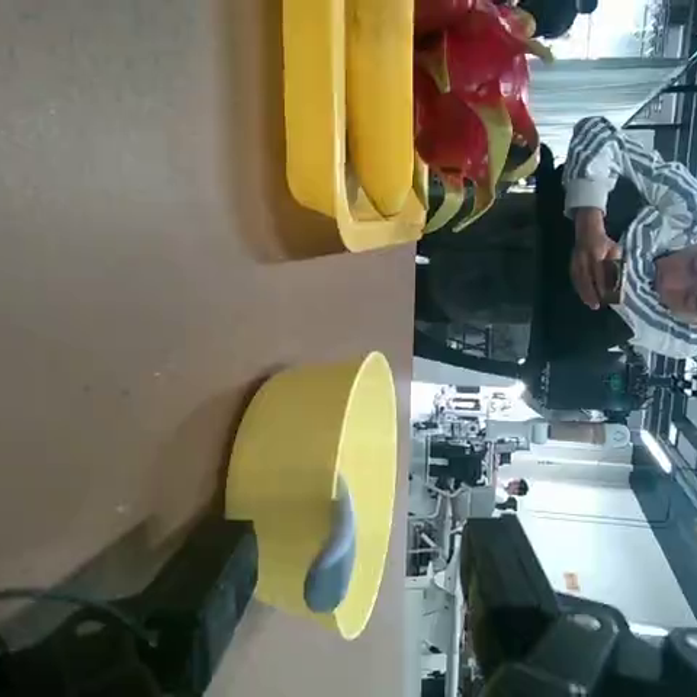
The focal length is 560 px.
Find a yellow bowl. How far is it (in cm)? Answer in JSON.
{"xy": [323, 421], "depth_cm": 19.8}
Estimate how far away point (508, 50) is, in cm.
34.0
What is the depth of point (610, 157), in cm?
107.9
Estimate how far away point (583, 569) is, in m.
5.74
